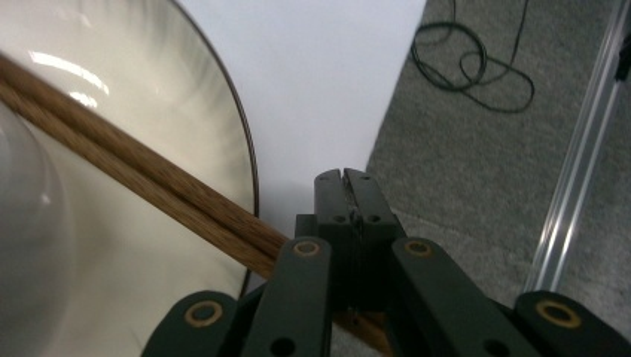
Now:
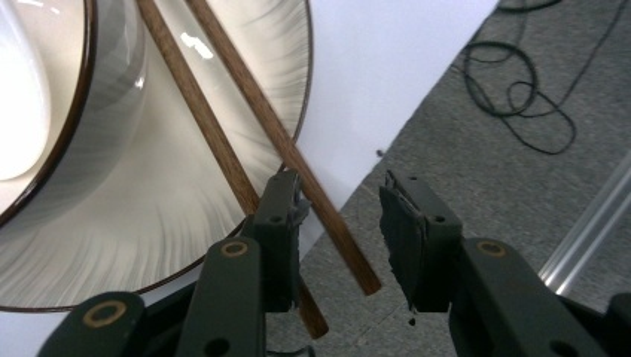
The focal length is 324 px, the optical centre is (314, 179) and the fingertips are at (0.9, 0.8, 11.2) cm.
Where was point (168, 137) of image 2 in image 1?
[130, 244]
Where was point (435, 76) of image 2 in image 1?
[390, 88]
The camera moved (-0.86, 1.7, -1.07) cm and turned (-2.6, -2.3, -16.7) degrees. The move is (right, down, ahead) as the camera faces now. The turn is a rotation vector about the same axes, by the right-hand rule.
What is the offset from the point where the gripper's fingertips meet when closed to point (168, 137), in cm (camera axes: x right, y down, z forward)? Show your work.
Same point in image 1: (130, 244)
Lens distortion: small
Without the rotation = (130, 244) rotated by (2.6, 2.3, 16.7) degrees = (139, 176)
Shift in y = 176 - 137 = 39 px
Pixels from centre = 176 - 179 = -3 px
Depth = (focal length × move down - pixels from centre × move ahead) / shift = (324 × 1.7 - (-3) × (-1.07)) / 39 = (550.8 - 3.21) / 39 = 547.59 / 39 = 14.0 cm
Right of the camera = (x - centre x) × depth / focal length = (168 - 314) × 14.0 / 324 = -6.3 cm
Down from the camera = (y - centre y) × depth / focal length = (137 - 179) × 14.0 / 324 = -1.8 cm
From the fingertips = (right, down, depth) - fingertips = (-6.3, -1.8, 14.0) - (0.9, 0.8, 11.2) = (-7.2, -2.6, 2.8) cm
Would closing now pinch that exact spot? no
